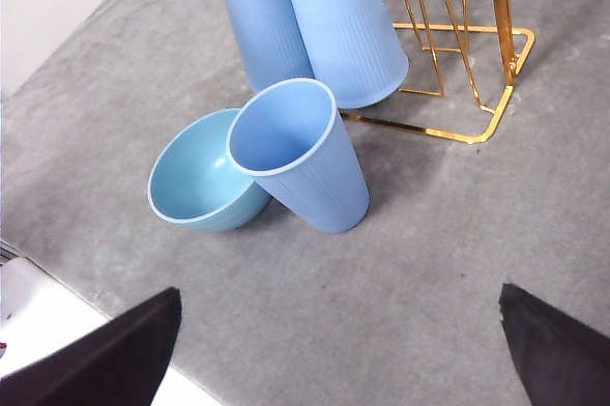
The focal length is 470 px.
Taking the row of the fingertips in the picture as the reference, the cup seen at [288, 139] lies above it.
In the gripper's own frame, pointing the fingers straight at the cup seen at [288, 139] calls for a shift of 0.040 meters left and 0.023 meters down.
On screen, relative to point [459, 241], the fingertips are lower.
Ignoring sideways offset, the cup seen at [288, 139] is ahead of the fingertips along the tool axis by 0.248 meters.
